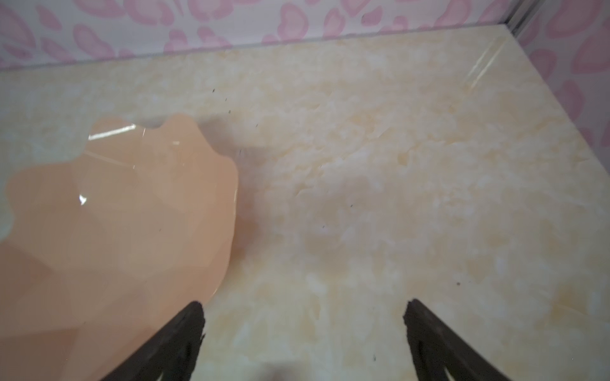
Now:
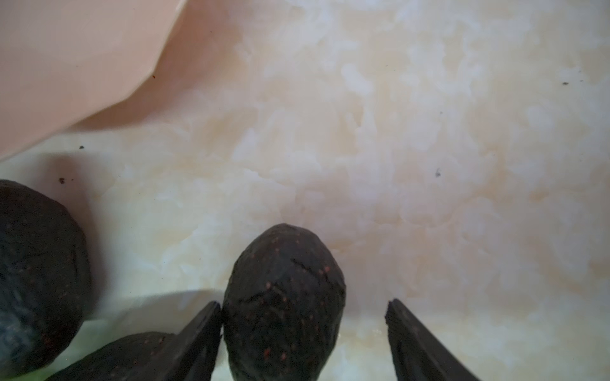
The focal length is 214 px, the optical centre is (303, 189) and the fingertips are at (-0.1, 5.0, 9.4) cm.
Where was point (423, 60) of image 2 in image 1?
[359, 269]
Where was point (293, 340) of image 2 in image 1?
out of view
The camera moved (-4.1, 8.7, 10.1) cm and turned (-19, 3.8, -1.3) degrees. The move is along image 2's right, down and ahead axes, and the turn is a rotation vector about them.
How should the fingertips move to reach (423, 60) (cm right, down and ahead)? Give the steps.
In image 1: (359, 269)
Lens distortion: small, but non-square pixels can throw off triangulation
Depth ≈ 15.1 cm
Right of the camera ≈ 8.5 cm
Down from the camera ≈ -8.5 cm
Offset = (right, down, depth) − fingertips = (8.5, -8.5, 15.1) − (-0.1, 5.0, 9.4) = (8.6, -13.5, 5.7) cm
Between the fingers? no
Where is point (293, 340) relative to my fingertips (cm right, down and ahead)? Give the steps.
In image 1: out of view, so can't triangulate
Depth ≈ 7.6 cm
Right of the camera ≈ -0.4 cm
Down from the camera ≈ 5.1 cm
Offset = (right, down, depth) − fingertips = (-0.4, 5.1, 7.6) − (-0.1, 5.0, 9.4) = (-0.3, 0.1, -1.8) cm
Between the fingers? yes
